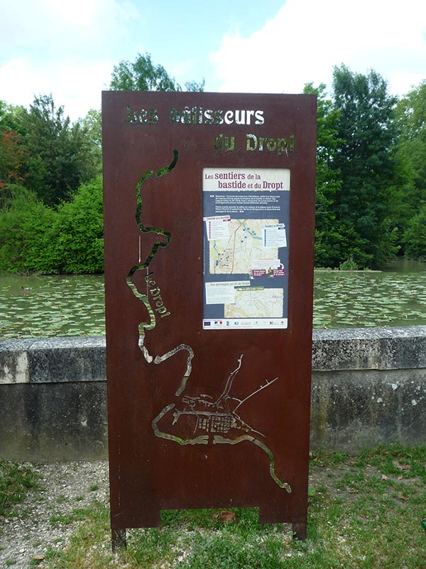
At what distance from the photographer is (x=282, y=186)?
2348 millimetres

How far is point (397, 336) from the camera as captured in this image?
134 inches

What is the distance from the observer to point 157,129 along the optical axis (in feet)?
7.45

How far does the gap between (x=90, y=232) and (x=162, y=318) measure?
51.3 feet

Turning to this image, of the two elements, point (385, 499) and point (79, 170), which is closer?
point (385, 499)

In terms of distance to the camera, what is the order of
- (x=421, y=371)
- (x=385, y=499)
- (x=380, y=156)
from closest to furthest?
(x=385, y=499), (x=421, y=371), (x=380, y=156)

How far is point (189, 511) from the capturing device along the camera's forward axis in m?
2.82

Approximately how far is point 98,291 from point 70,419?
311 inches

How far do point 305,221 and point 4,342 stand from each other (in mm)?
2276

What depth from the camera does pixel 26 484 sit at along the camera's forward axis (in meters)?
3.07

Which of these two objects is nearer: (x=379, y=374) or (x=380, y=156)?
(x=379, y=374)

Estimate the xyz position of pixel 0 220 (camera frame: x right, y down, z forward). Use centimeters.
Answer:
(-810, -245, 1808)

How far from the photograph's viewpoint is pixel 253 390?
2486mm

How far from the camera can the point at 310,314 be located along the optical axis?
2457mm

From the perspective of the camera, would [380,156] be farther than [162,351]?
Yes

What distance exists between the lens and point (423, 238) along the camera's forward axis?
33.2 metres

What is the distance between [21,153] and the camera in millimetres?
28484

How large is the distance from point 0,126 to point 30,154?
2648mm

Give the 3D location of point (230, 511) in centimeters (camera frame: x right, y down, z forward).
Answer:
(10, 134, 281)

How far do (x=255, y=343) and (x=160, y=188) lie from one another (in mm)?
915

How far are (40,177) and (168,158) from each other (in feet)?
95.1

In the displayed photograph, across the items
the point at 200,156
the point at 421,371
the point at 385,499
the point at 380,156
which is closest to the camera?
the point at 200,156

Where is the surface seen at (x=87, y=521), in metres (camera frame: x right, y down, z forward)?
(-0.72, 1.36, 2.72)
